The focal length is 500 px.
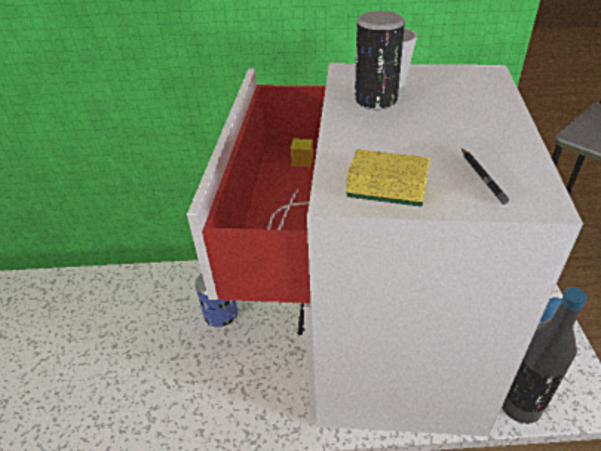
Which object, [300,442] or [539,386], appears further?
[300,442]

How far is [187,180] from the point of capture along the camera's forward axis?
148.1cm

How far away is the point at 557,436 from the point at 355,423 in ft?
1.181

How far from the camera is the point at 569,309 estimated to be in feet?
2.286

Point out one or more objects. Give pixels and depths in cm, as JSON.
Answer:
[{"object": "can", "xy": [379, 58], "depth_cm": 70.6}, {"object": "sponge", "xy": [388, 177], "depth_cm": 56.6}, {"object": "bottle", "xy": [545, 361], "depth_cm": 74.5}, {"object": "pencil", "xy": [485, 177], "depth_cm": 59.9}]

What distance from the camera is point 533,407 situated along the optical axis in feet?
2.693

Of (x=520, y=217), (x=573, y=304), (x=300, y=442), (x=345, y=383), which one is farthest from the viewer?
(x=300, y=442)

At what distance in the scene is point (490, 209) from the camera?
1.852ft

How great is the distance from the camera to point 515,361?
0.701 metres

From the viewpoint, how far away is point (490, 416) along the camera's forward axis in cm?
80.0

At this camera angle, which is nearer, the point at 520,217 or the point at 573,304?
the point at 520,217

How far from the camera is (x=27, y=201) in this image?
4.959 feet

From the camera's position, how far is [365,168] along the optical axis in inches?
22.90

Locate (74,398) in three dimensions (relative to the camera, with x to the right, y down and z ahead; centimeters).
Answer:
(-42.9, 33.0, 94.8)

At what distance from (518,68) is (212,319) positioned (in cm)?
98.7

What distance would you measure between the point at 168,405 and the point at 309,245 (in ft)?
1.714

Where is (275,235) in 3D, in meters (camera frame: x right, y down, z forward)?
(-0.030, 0.012, 0.605)

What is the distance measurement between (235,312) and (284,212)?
1.092 feet
